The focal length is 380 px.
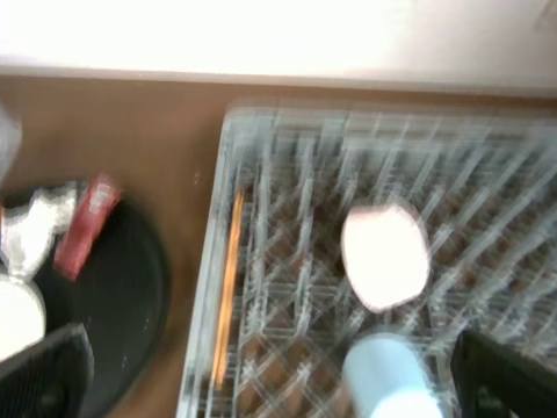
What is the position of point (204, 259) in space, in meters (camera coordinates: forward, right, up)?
(0.401, -0.079, -0.054)

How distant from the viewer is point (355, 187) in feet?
1.81

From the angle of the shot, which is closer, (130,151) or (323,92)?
(130,151)

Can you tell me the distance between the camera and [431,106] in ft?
2.19

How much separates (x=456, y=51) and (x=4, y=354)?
0.79 meters

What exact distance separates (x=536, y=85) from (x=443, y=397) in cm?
58.0

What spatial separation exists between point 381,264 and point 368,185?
0.19 m

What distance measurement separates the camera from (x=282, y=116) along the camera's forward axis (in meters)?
0.52

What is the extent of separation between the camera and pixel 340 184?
1.821ft

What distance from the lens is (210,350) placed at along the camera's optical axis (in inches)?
15.93

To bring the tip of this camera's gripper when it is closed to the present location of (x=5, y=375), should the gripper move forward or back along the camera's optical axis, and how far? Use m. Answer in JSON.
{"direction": "back", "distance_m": 0.030}

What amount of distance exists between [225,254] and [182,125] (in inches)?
10.74

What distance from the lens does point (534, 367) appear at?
0.239ft

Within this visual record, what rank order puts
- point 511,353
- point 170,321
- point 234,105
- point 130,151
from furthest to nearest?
point 234,105 > point 130,151 > point 170,321 > point 511,353

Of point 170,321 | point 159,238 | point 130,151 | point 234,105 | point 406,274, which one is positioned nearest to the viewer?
point 406,274

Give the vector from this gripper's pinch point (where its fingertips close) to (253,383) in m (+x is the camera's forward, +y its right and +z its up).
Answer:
(0.325, -0.025, -0.161)

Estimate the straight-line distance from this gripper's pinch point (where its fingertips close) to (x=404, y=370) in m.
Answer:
0.28

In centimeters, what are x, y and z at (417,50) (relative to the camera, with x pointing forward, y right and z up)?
(63.6, 23.2, 26.6)

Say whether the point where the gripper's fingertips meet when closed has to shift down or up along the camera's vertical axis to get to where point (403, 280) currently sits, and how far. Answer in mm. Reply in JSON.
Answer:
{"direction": "down", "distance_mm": 38}

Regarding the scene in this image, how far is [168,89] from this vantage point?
0.68m

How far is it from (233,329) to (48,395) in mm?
386

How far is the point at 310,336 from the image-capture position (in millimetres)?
445

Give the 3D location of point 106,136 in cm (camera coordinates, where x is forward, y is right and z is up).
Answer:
(62.3, -29.1, 12.2)

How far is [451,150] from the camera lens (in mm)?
544

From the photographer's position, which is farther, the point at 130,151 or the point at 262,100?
the point at 262,100

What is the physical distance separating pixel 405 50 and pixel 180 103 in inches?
15.61

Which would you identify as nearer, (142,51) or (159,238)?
(159,238)
